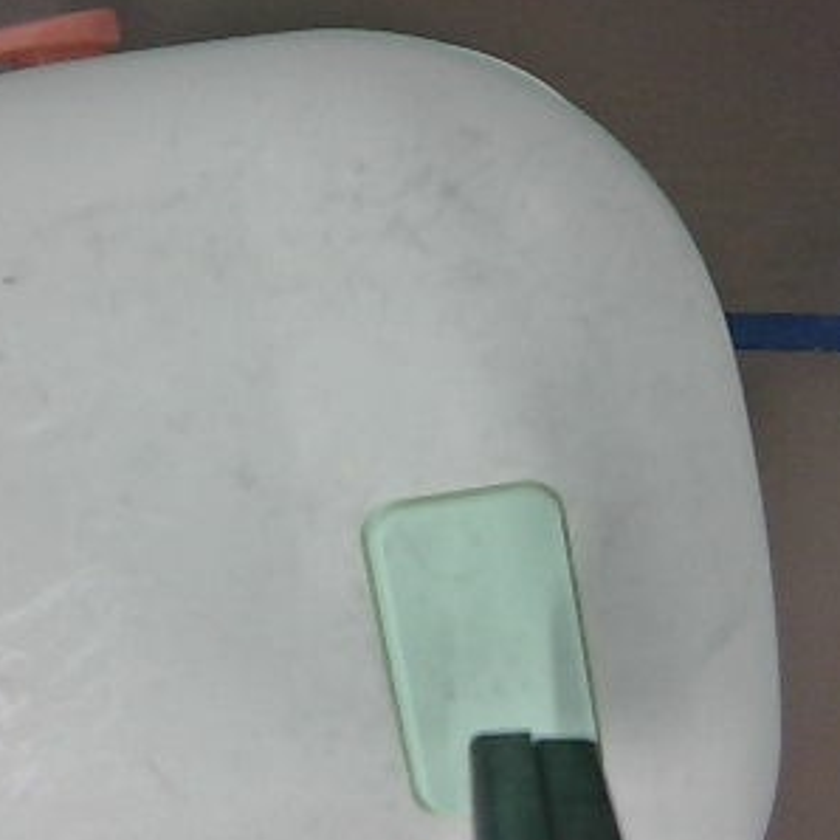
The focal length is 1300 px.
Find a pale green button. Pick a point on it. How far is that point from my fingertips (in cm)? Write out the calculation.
Where the fingertips would meet: at (536, 825), depth ~ 16.0 cm
Pale green button: at (472, 576), depth ~ 16.6 cm
Ahead = object depth - fingertip depth = 16.6 - 16.0 = 0.6 cm
Right of the fingertips ~ -0.8 cm
Down from the fingertips ~ -2.9 cm
Total distance = sqrt(ahead**2 + right**2 + down**2) = sqrt(0.6**2 + (-0.8)**2 + (-2.9)**2) = 3.1 cm
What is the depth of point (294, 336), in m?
0.16
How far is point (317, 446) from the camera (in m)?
0.16
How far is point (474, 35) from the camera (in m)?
0.33
